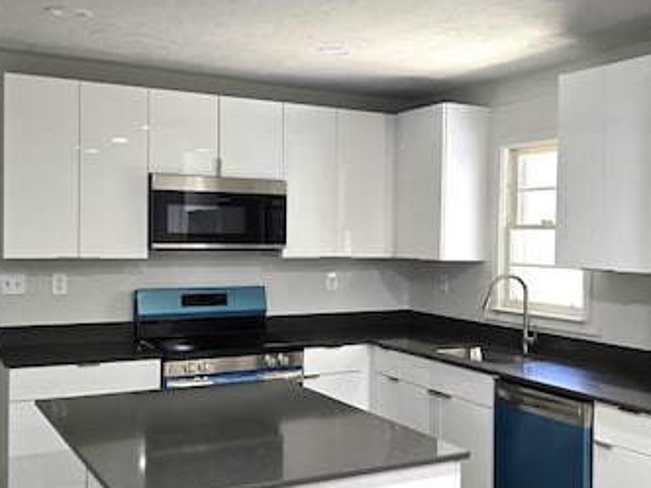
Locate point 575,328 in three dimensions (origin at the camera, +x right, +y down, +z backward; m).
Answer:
(1.26, 0.43, -4.10)

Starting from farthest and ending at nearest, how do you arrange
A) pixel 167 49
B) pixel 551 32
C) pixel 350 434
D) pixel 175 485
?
pixel 167 49 > pixel 551 32 > pixel 350 434 > pixel 175 485

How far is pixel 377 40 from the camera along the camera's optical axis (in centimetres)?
384

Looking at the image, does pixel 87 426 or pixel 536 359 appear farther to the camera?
pixel 536 359

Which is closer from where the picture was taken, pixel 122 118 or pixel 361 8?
pixel 361 8

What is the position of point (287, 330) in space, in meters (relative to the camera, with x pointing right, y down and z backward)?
(-0.23, 0.53, -5.21)

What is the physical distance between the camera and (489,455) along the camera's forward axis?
371 centimetres

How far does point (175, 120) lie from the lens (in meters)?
4.52

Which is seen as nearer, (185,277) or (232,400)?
(232,400)

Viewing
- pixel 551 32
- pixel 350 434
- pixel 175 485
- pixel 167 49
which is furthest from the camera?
pixel 167 49

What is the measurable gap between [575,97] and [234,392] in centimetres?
193

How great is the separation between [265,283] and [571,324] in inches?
75.6

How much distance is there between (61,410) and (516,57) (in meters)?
2.69

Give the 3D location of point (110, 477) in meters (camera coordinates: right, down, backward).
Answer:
(-0.51, 0.56, -2.07)

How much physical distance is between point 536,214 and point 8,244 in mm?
2707

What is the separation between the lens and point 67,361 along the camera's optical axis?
4046mm

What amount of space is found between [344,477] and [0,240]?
277cm

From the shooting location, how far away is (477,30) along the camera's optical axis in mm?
3604

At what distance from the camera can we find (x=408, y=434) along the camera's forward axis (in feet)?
8.24

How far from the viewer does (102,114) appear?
4358 millimetres

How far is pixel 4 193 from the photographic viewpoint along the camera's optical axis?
4.17m

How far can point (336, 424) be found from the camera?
104 inches

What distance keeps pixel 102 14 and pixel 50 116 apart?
84cm
